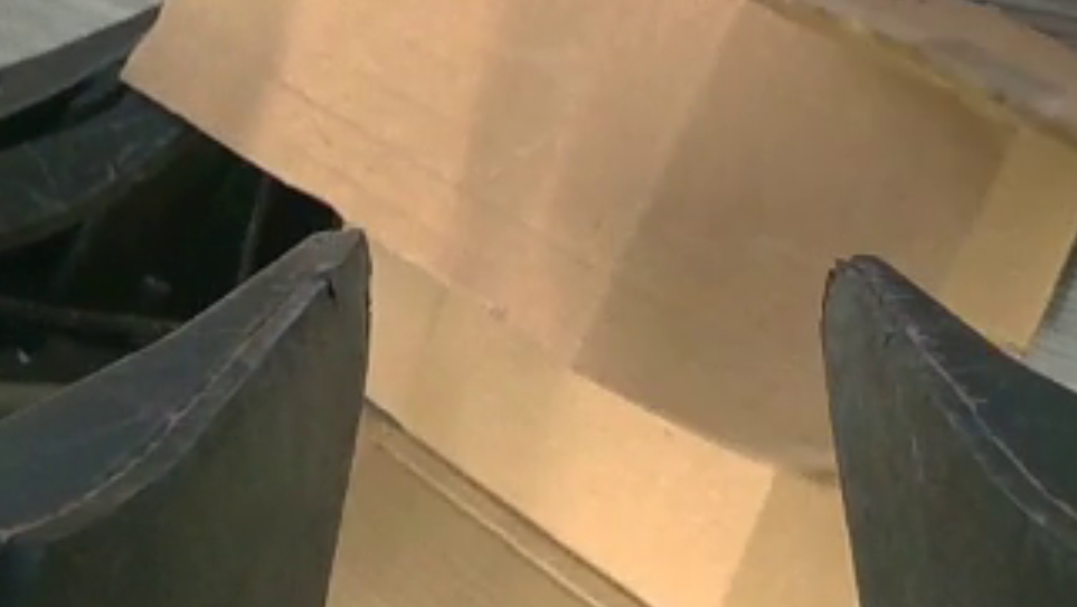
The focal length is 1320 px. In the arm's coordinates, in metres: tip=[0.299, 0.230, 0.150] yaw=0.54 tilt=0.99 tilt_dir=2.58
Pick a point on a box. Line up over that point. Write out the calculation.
Box: pixel (605, 112)
Going straight down, the gripper lands at: (754, 236)
Error right in the picture ≈ -0.019 m
Error up in the picture ≈ 0.017 m
Picture right, in the arm's axes = (cos(yaw), sin(yaw)) = (cos(0.54), sin(0.54)) = (0.858, 0.514)
Picture up, in the arm's axes = (-sin(yaw), cos(yaw)) = (-0.514, 0.858)
Move = error right · picture right + error up · picture up = -0.019 · (0.858, 0.514) + 0.017 · (-0.514, 0.858) = (-0.025, 0.005) m
New position = tip + move = (0.299, 0.230) + (-0.025, 0.005) = (0.274, 0.235) m
Length of the move = √((-0.025)² + 0.005²) = 0.025 m
Lined up to begin with (within 0.02 m)? 0.025 ≥ 0.02, so no
